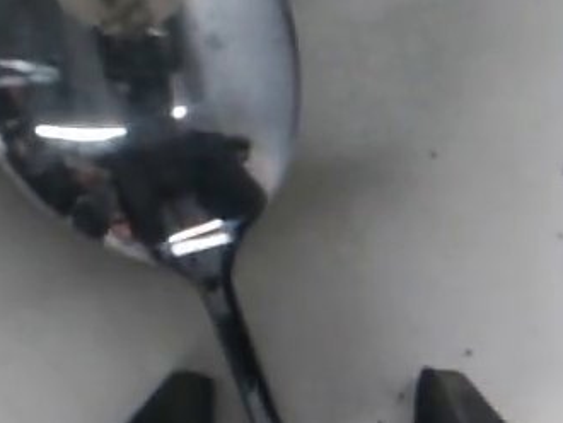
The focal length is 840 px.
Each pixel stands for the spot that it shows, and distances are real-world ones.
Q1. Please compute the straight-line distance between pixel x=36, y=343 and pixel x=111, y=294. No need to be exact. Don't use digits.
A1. One centimetre

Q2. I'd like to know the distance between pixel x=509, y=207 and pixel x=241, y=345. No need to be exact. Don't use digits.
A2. Four centimetres

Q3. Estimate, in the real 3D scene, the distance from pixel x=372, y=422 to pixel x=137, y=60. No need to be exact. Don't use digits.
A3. Six centimetres

